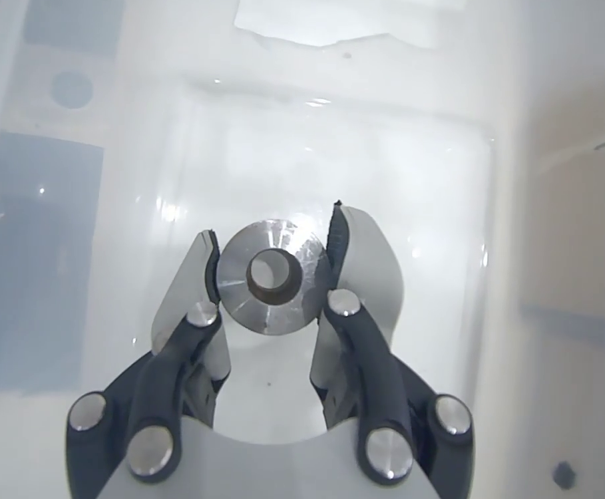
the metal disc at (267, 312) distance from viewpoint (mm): 105
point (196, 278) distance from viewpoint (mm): 100
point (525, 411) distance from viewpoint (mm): 139
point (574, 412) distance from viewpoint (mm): 117
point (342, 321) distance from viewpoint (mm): 86
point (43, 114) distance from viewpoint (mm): 69
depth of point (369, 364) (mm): 75
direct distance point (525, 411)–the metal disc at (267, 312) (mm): 123
